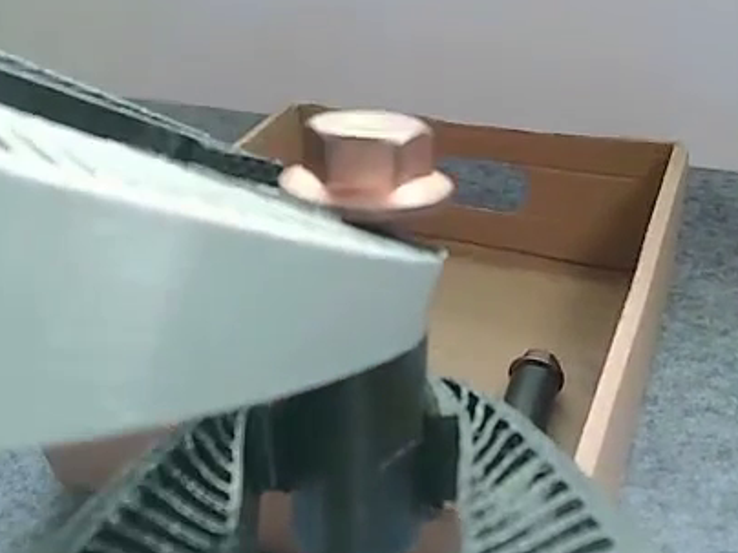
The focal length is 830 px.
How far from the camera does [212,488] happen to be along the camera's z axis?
10.0 centimetres

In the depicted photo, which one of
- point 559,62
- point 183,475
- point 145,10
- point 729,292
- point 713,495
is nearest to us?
point 183,475

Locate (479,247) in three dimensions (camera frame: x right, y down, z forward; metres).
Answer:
(0.057, -0.015, 0.428)

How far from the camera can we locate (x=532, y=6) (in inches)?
17.52

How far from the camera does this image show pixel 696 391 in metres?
0.327

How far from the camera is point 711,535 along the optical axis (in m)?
0.275

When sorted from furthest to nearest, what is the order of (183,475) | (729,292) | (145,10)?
(145,10) → (729,292) → (183,475)

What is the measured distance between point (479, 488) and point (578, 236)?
1.012ft

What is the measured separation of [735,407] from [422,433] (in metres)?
0.246

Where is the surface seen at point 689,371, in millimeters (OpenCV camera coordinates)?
(131, 39, 337)

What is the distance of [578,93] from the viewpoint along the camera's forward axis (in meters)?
0.462

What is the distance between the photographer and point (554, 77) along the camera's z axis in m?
0.463

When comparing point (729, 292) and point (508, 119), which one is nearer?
point (729, 292)

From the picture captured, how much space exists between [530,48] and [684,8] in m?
0.087

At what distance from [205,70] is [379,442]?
508 millimetres

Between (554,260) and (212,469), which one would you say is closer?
(212,469)

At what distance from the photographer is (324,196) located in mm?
99

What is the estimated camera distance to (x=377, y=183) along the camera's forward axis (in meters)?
0.098

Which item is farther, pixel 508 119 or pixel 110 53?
pixel 110 53

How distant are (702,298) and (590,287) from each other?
50 millimetres

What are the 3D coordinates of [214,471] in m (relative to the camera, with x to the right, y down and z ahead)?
(-0.018, 0.023, 0.103)

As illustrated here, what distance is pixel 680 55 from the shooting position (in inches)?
16.67
